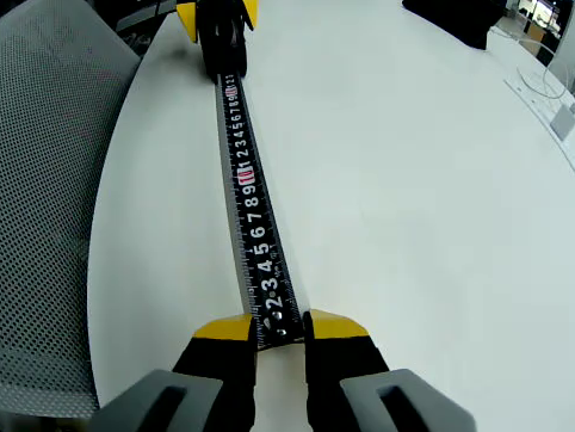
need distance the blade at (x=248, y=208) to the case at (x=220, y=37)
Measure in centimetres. about 16.7 centimetres
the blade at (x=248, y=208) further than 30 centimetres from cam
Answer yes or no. no
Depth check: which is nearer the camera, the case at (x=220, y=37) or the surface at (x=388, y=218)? the surface at (x=388, y=218)
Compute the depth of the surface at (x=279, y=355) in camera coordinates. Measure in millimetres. about 120 millimetres
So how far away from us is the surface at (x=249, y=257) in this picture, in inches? about 5.5 inches
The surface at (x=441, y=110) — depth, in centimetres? about 21.1 centimetres
